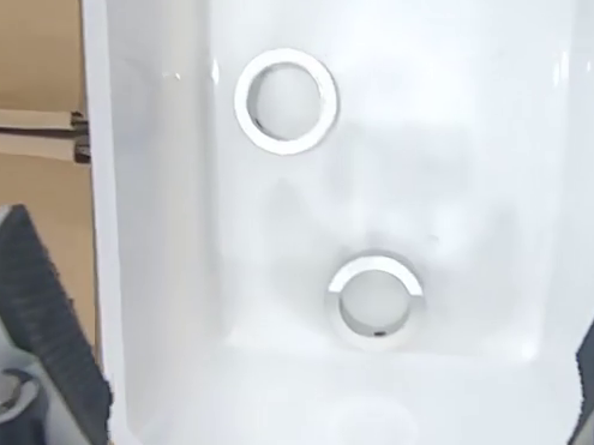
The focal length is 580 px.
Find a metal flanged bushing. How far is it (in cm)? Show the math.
Position in the image: (245, 95)
Edge pixels: (286, 48), (286, 155)
Span in the image = 155 - 48 = 107 px
True span ~ 5.0 cm
Depth = focal length * true span / span in the image = 580 * 5.0 / 107 = 27.1 cm
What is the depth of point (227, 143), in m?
0.291
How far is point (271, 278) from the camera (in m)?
0.301
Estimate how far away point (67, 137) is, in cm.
23.3
